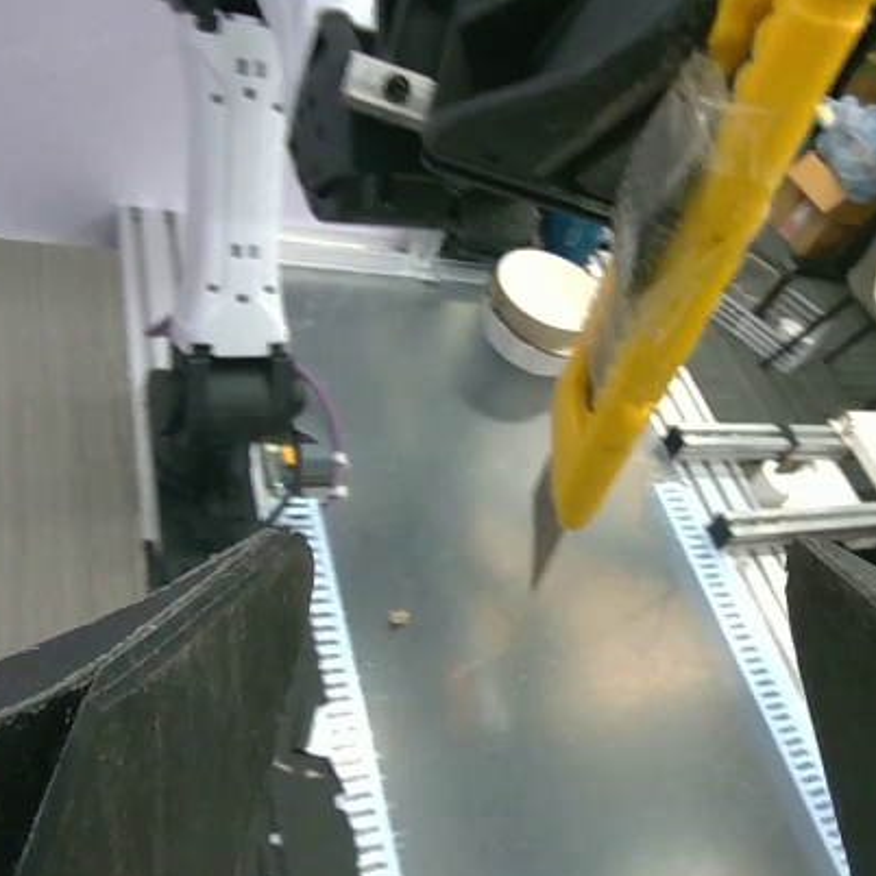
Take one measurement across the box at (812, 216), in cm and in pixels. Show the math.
Real size ≈ 28.7 cm
Endpoints: (791, 245), (837, 184)
Size in the image = √((837 − 791)² + (245 − 184)²) = 76 px
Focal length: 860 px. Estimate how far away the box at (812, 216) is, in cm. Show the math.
Depth = focal length × real size / size in the image = 860 × 28.7 / 76 = 324.8 cm
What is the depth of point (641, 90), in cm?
11.6
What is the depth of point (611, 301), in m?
0.116
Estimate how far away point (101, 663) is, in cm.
8.5
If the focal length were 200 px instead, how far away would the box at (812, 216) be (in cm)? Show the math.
Depth = focal length × real size / size in the image = 200 × 28.7 / 76 = 75.5 cm
